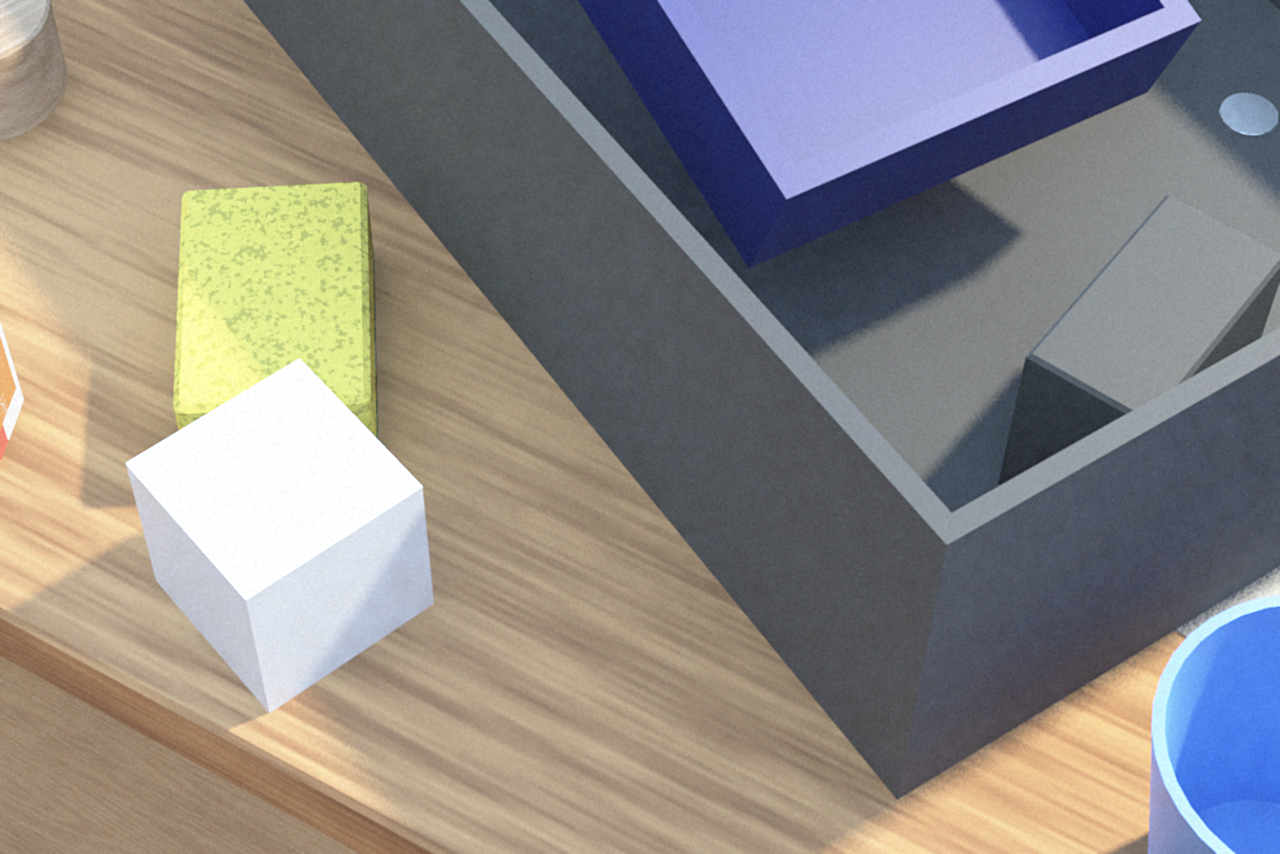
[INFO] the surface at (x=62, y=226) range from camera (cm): 78
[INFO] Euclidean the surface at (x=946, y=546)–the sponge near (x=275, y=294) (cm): 25
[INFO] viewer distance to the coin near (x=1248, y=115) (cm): 81
